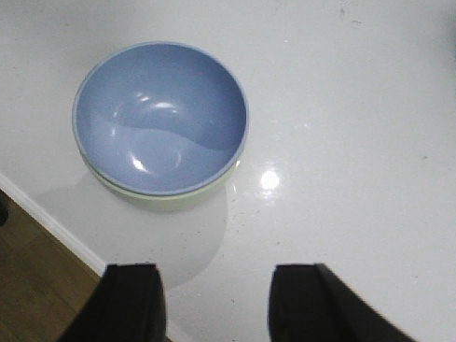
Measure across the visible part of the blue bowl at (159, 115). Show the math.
True span ≈ 13.4 cm
Edge pixels: (73, 119), (247, 119)
Span in the image = 247 − 73 = 174 px
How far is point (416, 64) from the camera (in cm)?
49.7
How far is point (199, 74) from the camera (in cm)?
38.5
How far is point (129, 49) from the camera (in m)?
0.370
